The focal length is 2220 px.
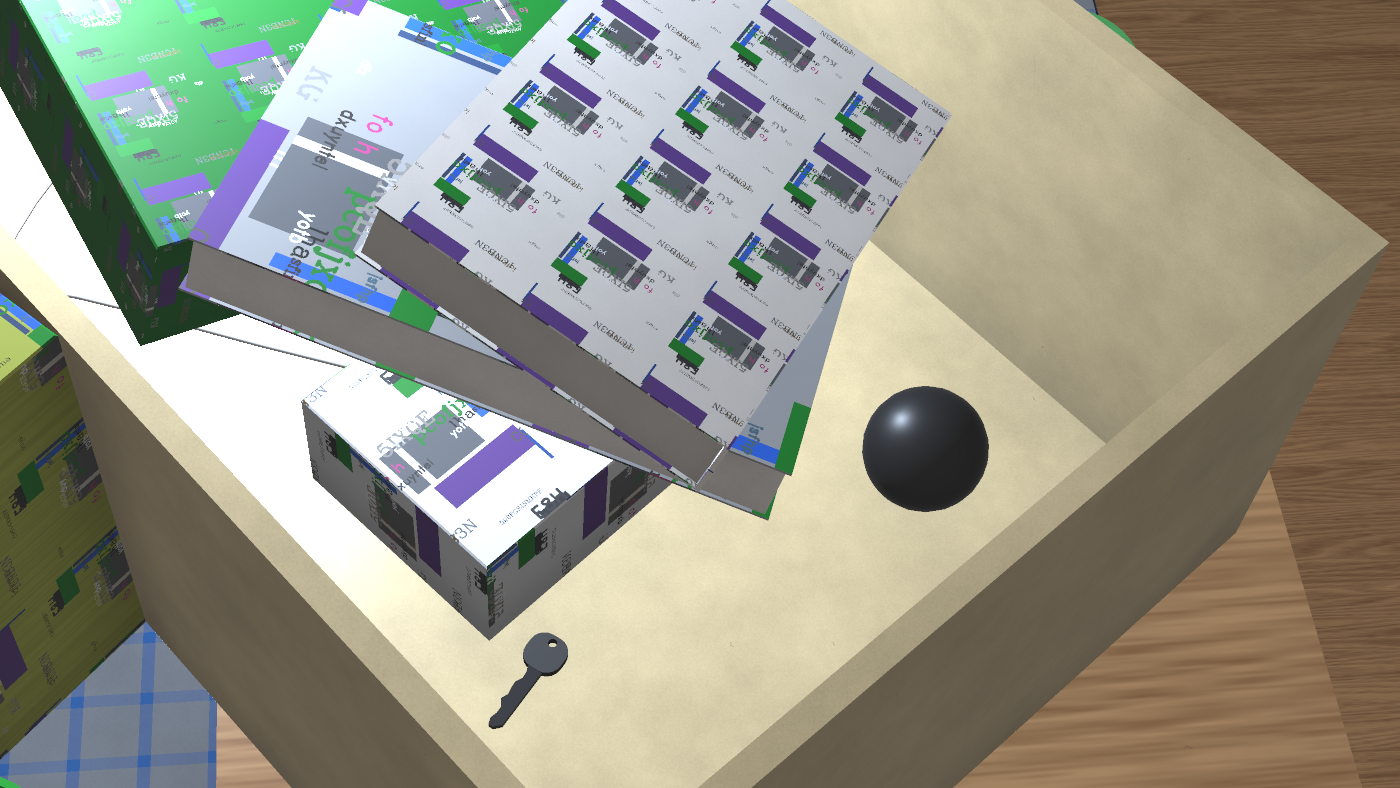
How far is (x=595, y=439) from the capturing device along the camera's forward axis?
2.716ft

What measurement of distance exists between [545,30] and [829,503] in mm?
272

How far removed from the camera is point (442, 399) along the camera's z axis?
3.139 feet

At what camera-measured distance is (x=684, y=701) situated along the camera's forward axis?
3.140ft

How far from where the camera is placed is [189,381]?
1.03 metres

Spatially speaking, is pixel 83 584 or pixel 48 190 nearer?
pixel 83 584

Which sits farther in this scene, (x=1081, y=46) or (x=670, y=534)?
(x=670, y=534)

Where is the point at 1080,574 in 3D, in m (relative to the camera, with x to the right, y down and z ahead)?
(0.144, 0.068, 0.843)

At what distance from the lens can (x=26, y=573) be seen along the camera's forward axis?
33.78 inches

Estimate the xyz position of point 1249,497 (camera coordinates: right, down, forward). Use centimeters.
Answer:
(24.5, 4.6, 99.0)

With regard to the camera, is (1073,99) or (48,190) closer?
(1073,99)

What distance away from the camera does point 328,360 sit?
103.9 centimetres

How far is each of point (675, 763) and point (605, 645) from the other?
63 mm

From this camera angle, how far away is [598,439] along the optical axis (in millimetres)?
827

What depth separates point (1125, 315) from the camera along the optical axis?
0.98m

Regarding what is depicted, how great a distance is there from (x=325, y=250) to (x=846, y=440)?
30.9cm

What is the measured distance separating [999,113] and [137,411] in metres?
0.40
